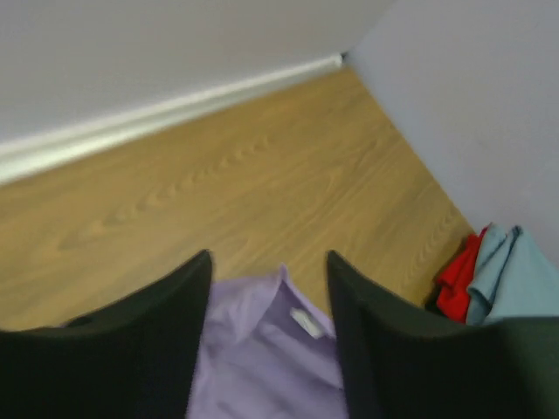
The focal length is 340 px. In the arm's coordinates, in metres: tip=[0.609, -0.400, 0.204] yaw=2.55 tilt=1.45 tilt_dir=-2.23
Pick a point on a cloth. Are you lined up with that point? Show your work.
Cloth: pixel (263, 367)
Going straight down, the gripper lands at: (175, 330)
Gap right in the image ≈ 0.079 m
Gap up in the image ≈ -0.021 m
Image right, in the arm's axes = (cos(yaw), sin(yaw)) = (cos(2.55), sin(2.55)) = (-0.830, 0.558)
Image up, in the arm's axes = (-sin(yaw), cos(yaw)) = (-0.558, -0.830)
Move = gap right · image right + gap up · image up = 0.079 · (-0.830, 0.558) + (-0.021) · (-0.558, -0.830) = (-0.054, 0.062) m
Goal = tip + move = (0.609, -0.400) + (-0.054, 0.062) = (0.555, -0.338) m
Length of the move = √((-0.054)² + 0.062²) = 0.082 m
Lined up (within 0.02 m)? 0.082 ≥ 0.02, so no
